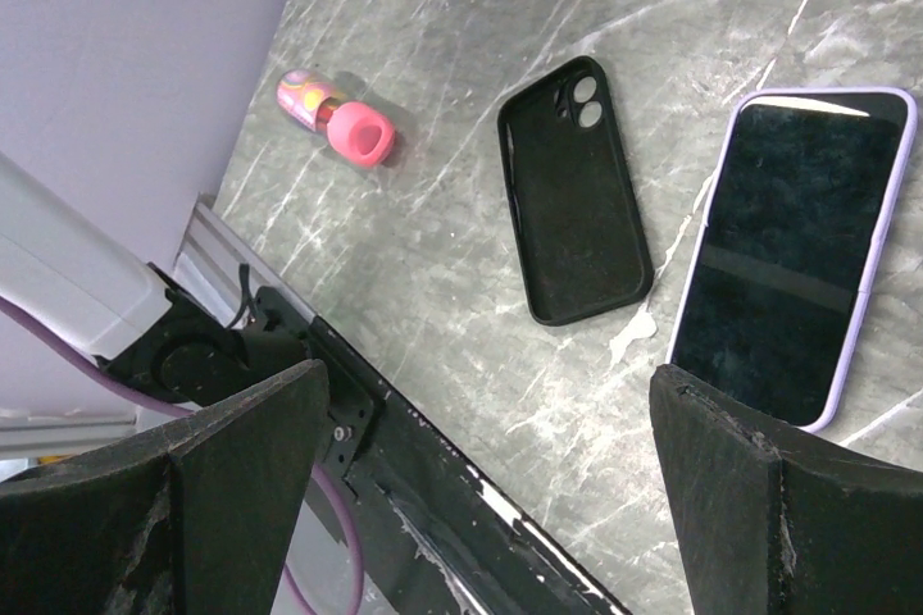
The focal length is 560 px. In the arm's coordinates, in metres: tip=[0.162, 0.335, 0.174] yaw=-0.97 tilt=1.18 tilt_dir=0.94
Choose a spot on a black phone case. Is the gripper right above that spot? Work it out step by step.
Black phone case: at (585, 259)
Spot straight below the gripper: (703, 390)
Error right in the image ≈ -0.061 m
Error up in the image ≈ 0.075 m
Image right, in the arm's axes = (cos(yaw), sin(yaw)) = (cos(-0.97), sin(-0.97)) = (0.565, -0.825)
Image up, in the arm's axes = (-sin(yaw), cos(yaw)) = (0.825, 0.565)
Move = error right × image right + error up × image up = -0.061 × (0.565, -0.825) + 0.075 × (0.825, 0.565) = (0.027, 0.093) m
Target = tip + move = (0.162, 0.335) + (0.027, 0.093) = (0.189, 0.428) m
Length of the move = √(0.027² + 0.093²) = 0.097 m
Lined up (within 0.02 m)? 0.097 ≥ 0.02, so no
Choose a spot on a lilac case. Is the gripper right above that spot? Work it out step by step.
Lilac case: at (898, 92)
Spot straight below the gripper: (703, 390)
Error right in the image ≈ 0.093 m
Error up in the image ≈ 0.119 m
Image right, in the arm's axes = (cos(yaw), sin(yaw)) = (cos(-0.97), sin(-0.97)) = (0.565, -0.825)
Image up, in the arm's axes = (-sin(yaw), cos(yaw)) = (0.825, 0.565)
Move = error right × image right + error up × image up = 0.093 × (0.565, -0.825) + 0.119 × (0.825, 0.565) = (0.151, -0.009) m
Target = tip + move = (0.162, 0.335) + (0.151, -0.009) = (0.313, 0.326) m
Length of the move = √(0.151² + (-0.009)²) = 0.151 m
Lined up (within 0.02 m)? 0.151 ≥ 0.02, so no
